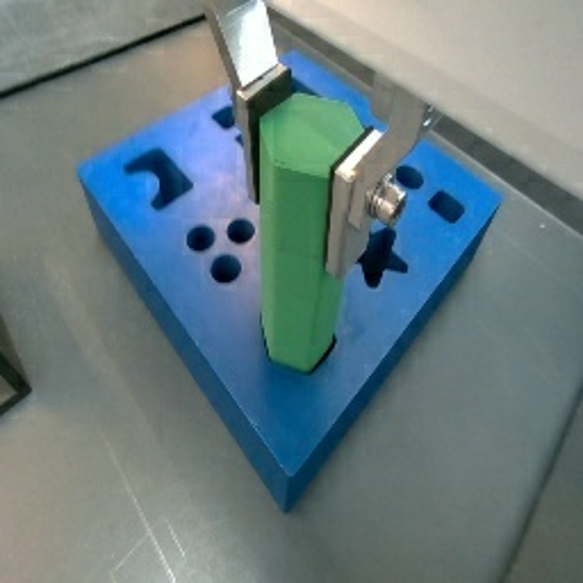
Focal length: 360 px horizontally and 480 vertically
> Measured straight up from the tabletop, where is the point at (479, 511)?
0 centimeters
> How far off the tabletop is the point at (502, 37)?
19 centimeters
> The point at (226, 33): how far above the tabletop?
16 centimeters
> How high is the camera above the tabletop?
22 centimeters
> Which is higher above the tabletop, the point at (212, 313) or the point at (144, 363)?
the point at (212, 313)
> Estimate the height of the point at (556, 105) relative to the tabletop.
19 centimeters
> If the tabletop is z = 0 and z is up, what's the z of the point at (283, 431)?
5 centimeters
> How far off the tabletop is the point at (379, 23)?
18 centimeters
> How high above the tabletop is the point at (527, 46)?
19 centimeters
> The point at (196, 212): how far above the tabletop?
5 centimeters
